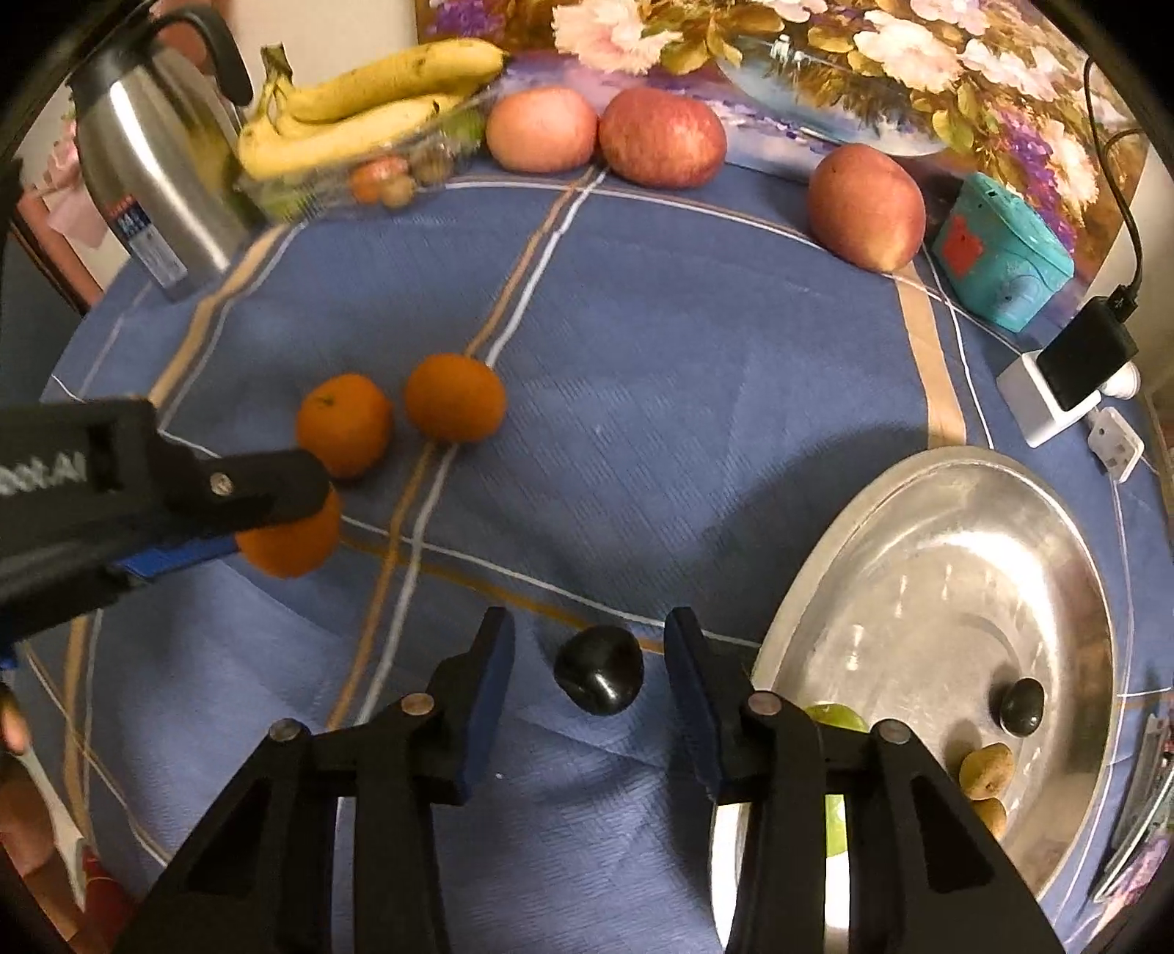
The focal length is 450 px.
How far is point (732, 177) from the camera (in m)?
0.234
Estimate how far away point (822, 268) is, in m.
0.197
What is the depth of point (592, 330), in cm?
18.1
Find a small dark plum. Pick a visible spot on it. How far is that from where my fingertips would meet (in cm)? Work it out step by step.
Where the fingertips would meet: at (589, 627), depth ~ 12.9 cm
Small dark plum: at (600, 670), depth ~ 11.8 cm
Forward = object depth - fingertip depth = 11.8 - 12.9 = -1.1 cm
Right of the fingertips ~ 0.3 cm
Down from the fingertips ~ 0.9 cm
Total distance = sqrt(forward**2 + right**2 + down**2) = sqrt((-1.1)**2 + 0.3**2 + 0.9**2) = 1.5 cm
